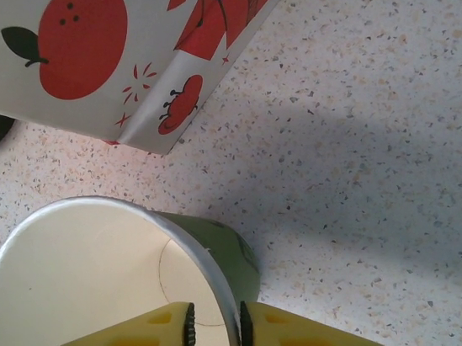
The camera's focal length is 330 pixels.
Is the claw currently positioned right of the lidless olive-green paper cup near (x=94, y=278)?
Yes
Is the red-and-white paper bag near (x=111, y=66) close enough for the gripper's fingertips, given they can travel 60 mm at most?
No
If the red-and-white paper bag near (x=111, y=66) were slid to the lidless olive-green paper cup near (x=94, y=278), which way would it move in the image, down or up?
down
